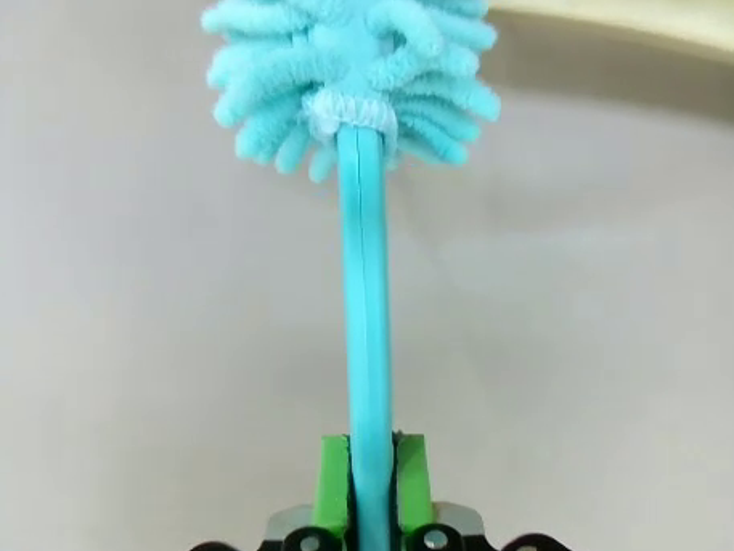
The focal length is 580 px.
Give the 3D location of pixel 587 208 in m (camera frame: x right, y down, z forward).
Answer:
(0.139, -0.043, 0.349)

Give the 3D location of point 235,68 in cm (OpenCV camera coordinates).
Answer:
(-3.0, -4.8, 12.7)

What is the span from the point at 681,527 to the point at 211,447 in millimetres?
346

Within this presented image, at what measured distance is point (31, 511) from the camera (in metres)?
0.414

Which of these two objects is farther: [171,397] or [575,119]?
[171,397]

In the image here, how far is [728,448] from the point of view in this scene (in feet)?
1.131

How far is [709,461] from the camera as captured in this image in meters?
0.347

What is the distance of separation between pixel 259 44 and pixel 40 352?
374mm

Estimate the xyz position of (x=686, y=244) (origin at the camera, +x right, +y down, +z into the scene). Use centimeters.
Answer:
(20.9, -2.2, 34.2)

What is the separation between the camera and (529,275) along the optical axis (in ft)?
1.168

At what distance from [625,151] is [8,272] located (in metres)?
0.458

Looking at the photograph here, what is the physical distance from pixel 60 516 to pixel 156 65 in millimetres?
367

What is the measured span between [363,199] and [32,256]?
0.373m

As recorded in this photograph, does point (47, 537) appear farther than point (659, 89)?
Yes

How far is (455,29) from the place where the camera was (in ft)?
0.416

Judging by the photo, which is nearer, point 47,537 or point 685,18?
point 685,18

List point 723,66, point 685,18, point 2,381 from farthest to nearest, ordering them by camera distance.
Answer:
point 2,381 → point 723,66 → point 685,18

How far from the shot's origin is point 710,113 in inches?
13.18

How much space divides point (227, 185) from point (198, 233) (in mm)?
38

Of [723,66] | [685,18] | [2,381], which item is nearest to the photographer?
[685,18]

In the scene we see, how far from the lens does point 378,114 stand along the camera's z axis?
122 mm

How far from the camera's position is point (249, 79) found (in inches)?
4.89

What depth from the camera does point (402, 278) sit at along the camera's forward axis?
366mm
